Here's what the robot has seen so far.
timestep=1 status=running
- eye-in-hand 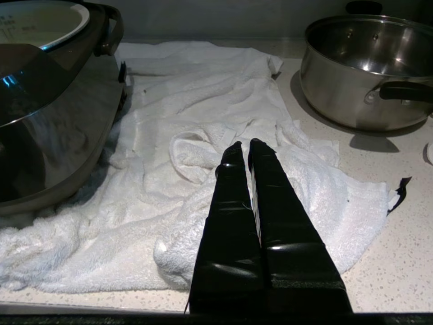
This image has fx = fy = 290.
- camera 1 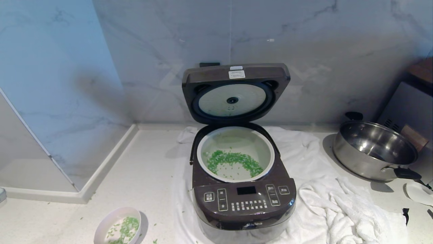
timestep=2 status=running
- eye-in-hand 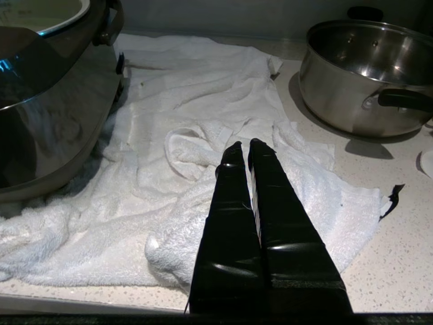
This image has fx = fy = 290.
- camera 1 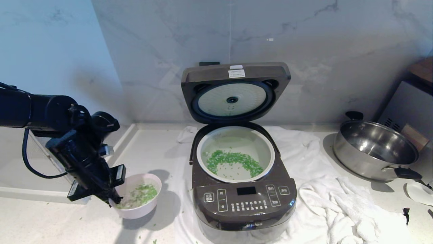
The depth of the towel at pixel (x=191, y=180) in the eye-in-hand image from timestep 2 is 39.0 centimeters.
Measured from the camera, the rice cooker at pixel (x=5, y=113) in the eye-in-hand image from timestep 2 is 26.2 centimeters away.
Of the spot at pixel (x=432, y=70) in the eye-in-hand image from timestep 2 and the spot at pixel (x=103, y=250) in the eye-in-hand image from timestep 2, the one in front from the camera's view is the spot at pixel (x=103, y=250) in the eye-in-hand image from timestep 2.
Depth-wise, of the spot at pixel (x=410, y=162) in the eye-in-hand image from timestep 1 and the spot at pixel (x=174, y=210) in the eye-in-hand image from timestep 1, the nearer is the spot at pixel (x=174, y=210) in the eye-in-hand image from timestep 1.
